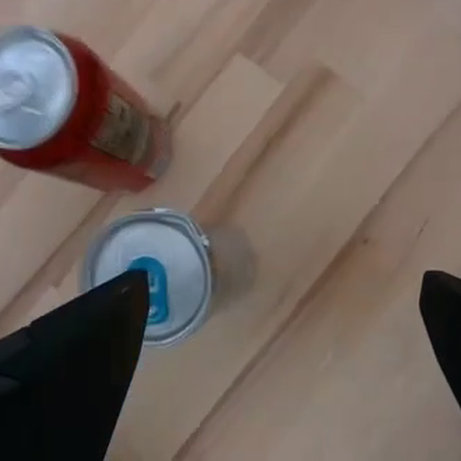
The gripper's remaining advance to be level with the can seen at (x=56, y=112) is 9cm.
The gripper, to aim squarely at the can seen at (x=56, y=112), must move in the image up.
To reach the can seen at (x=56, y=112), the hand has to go left.
